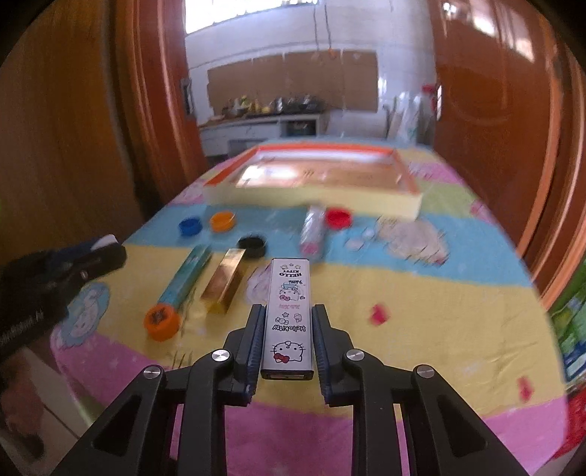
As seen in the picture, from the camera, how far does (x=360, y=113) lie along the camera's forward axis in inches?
75.99

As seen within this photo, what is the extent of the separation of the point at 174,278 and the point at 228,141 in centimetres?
202.6

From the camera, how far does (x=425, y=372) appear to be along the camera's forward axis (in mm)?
58

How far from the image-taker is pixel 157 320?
0.149 m

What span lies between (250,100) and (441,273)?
8.277 ft

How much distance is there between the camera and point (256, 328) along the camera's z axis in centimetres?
9.5

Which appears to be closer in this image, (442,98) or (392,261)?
(392,261)

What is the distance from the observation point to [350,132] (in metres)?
2.054

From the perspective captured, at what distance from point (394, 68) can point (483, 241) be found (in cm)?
226.4

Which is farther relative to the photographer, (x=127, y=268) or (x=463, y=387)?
(x=127, y=268)

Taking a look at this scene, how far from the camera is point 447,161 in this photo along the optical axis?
2.820 ft

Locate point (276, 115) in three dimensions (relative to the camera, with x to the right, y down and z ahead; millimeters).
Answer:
(-137, -1030, 1739)

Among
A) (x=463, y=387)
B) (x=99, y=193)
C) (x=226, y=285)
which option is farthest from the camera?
(x=99, y=193)

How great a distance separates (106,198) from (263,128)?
5.764 feet

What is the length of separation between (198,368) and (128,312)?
0.164 metres

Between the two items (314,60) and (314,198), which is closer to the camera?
(314,198)

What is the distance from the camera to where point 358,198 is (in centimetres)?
26.8

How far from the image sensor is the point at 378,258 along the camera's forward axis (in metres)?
0.208

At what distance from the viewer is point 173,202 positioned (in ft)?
1.169

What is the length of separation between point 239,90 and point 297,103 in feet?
2.876

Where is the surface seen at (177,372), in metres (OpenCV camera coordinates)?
(-0.042, 0.048, 0.065)

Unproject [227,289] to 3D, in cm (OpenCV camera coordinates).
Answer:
(-5.1, 4.0, 17.2)

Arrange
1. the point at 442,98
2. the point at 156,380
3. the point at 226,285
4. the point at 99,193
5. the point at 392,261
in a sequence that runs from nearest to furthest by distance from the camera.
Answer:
the point at 156,380 → the point at 226,285 → the point at 392,261 → the point at 99,193 → the point at 442,98
